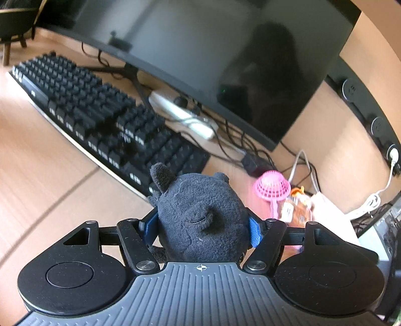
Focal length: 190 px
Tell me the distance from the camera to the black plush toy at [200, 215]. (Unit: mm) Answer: About 99 millimetres
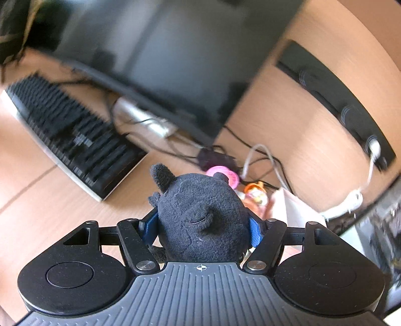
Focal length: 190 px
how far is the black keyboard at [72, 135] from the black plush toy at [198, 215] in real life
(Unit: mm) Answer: About 306 millimetres
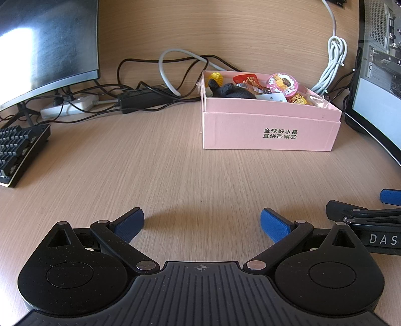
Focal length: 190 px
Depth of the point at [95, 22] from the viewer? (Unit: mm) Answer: About 202 millimetres
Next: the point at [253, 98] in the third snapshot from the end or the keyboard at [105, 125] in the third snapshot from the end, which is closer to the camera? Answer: The keyboard at [105, 125] in the third snapshot from the end
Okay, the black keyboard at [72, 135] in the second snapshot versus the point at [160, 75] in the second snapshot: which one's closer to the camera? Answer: The black keyboard at [72, 135] in the second snapshot
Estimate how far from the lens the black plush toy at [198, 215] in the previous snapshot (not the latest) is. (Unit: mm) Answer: About 99 millimetres
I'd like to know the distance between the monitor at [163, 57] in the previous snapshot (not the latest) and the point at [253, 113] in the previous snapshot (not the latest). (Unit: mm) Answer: About 262 millimetres
